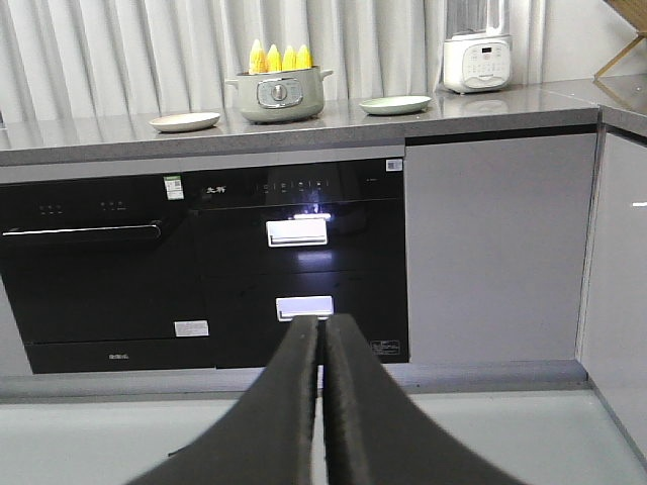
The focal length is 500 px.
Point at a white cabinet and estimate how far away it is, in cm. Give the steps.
Position in the image: (616, 274)
Opposite edges: (612, 133), (612, 413)
Size in the image = 413 − 133 = 280 px
Physical size ≈ 67.4 cm
Distance = focal length × physical size ÷ size in the image = 500 × 67.4 ÷ 280 = 120.4 cm
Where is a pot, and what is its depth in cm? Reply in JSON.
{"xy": [276, 96], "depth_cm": 132.2}
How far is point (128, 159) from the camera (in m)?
1.33
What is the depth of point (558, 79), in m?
1.77
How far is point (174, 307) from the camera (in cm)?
148.3
